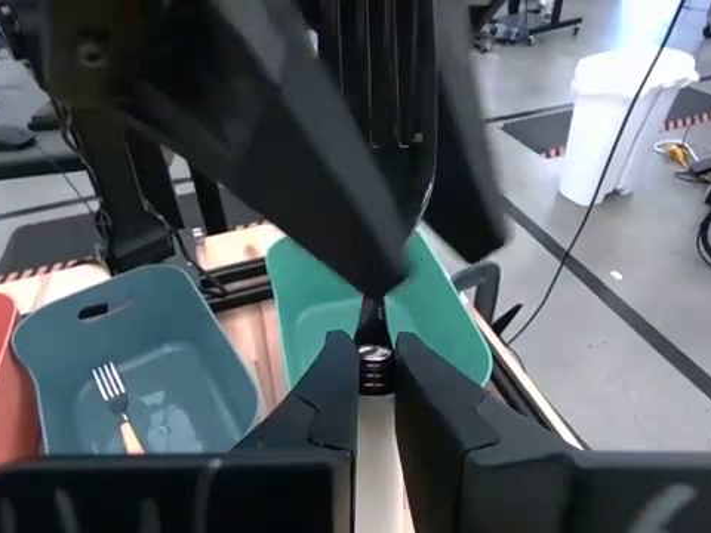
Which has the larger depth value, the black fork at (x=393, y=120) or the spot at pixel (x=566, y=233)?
the spot at pixel (x=566, y=233)
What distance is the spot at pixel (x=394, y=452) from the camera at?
10.2 cm
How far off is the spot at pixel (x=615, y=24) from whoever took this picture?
440.2 cm
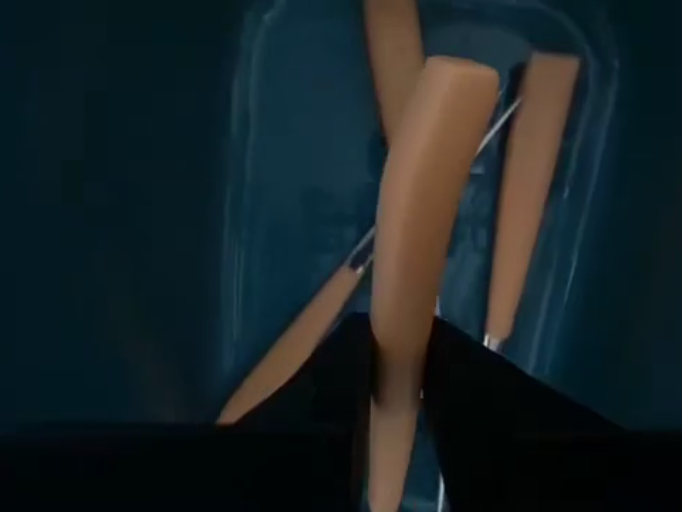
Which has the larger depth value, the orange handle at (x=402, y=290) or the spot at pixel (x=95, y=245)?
the spot at pixel (x=95, y=245)
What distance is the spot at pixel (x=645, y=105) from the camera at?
14.8 cm
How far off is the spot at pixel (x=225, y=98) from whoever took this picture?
19.1 cm
